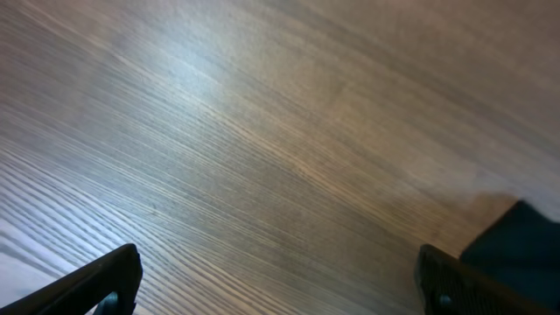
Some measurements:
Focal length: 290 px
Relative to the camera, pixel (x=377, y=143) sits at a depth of 27.9 cm.
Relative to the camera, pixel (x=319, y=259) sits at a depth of 28.5 cm.
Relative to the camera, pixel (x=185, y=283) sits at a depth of 28.2 cm.
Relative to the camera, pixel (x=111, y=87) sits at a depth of 26.6 cm.
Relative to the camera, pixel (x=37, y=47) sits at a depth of 26.1 cm.
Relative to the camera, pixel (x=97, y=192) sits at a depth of 27.2 cm.
